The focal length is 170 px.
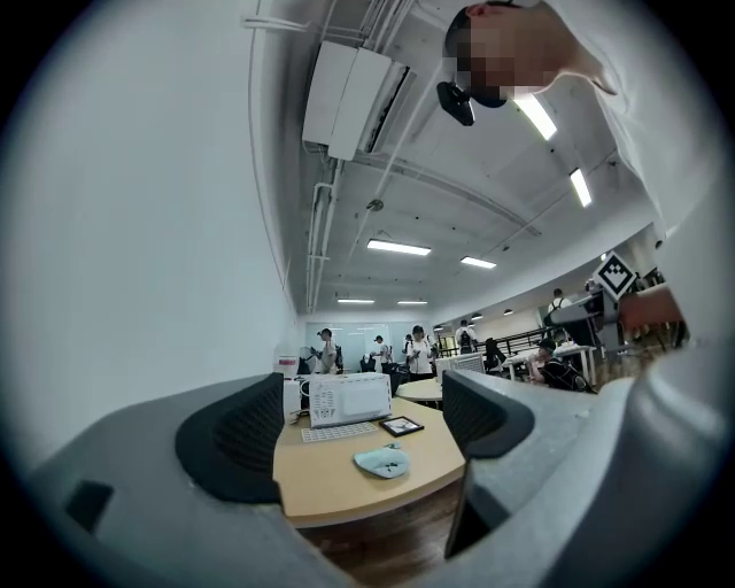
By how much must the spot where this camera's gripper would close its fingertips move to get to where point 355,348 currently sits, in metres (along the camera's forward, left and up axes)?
(5.623, 0.444, -1.989)

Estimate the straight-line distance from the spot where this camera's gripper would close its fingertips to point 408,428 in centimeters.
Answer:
85.0

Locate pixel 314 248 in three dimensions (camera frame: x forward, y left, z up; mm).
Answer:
(2626, 852, 638)

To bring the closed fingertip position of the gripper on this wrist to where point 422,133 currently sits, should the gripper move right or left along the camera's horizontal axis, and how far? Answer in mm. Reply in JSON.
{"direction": "right", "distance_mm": 686}

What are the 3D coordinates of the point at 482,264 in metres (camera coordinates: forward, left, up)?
(3.742, -2.783, 0.590)

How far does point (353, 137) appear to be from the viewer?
1265mm

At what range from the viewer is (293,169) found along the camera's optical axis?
1.793m

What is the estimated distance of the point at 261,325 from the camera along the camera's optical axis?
135.6 cm

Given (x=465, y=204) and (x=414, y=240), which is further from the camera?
(x=414, y=240)

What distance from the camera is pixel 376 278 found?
6.116 meters

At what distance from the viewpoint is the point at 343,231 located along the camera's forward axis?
3.703m

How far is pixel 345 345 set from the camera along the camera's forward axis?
18.751ft

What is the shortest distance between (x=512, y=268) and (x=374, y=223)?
15.267ft

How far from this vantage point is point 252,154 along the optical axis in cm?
71.5

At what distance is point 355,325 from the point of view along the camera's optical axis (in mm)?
6014

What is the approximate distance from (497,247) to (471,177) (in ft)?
9.490

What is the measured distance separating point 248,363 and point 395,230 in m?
3.635

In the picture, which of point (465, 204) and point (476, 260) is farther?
point (476, 260)

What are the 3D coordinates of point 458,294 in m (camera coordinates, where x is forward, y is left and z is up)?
(6.126, -3.432, -0.212)

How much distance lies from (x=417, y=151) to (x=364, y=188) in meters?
1.067

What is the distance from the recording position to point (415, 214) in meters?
3.311

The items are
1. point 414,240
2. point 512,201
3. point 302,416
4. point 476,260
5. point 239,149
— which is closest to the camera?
point 239,149

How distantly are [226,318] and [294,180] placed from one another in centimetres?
200.8

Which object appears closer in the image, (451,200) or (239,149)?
(239,149)

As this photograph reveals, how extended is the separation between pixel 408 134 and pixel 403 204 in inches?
54.17

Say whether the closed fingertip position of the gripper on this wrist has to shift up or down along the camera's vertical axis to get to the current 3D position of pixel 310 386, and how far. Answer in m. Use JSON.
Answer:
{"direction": "down", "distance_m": 0.448}

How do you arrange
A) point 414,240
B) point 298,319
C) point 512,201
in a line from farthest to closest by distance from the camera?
point 298,319
point 414,240
point 512,201
